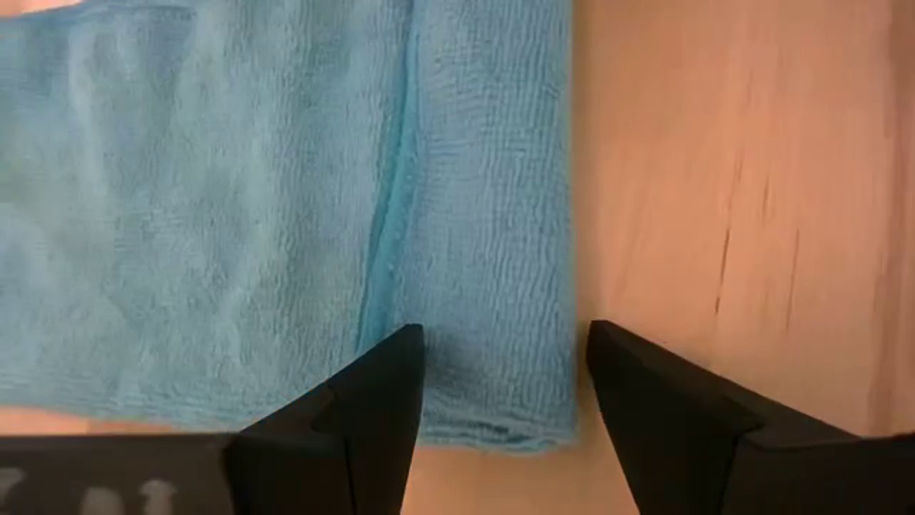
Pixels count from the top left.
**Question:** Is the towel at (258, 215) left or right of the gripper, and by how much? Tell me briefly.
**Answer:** Something like 7.3 cm left.

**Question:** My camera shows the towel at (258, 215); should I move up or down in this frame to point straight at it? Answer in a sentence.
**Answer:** It has to go up to point at the towel at (258, 215).

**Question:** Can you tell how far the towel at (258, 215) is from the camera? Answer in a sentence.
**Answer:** Its depth is about 14.2 cm.

